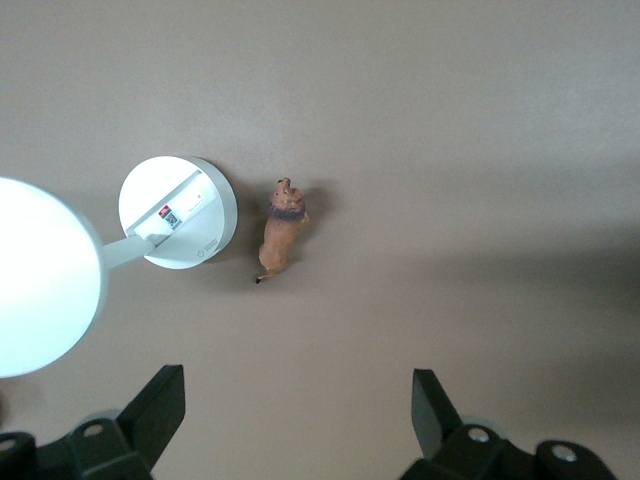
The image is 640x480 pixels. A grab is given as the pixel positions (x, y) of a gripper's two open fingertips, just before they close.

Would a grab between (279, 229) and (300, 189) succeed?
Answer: No

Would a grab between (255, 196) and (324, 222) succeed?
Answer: Yes

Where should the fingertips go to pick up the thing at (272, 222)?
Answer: [[258, 217], [310, 236]]

